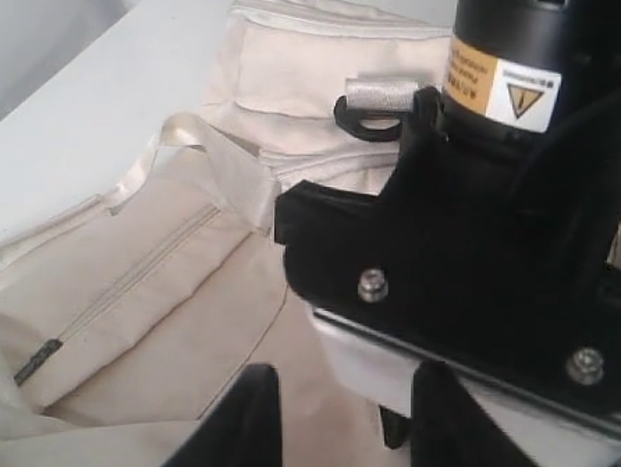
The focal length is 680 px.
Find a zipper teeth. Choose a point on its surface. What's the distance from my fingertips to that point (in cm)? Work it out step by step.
Where the fingertips would meet: pixel (342, 413), depth ≈ 12.0 cm
Zipper teeth: pixel (127, 282), depth ≈ 48.0 cm
Ahead = object depth − fingertip depth = 48.0 − 12.0 = 36.0 cm
Right of the fingertips ≈ -14.5 cm
Down from the fingertips ≈ 0.4 cm
Straight-line distance = √(ahead² + right² + down²) = √(36.0² + (-14.5)² + 0.4²) = 38.8 cm
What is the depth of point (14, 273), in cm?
53.3
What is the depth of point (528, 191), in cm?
16.7
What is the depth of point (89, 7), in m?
0.898
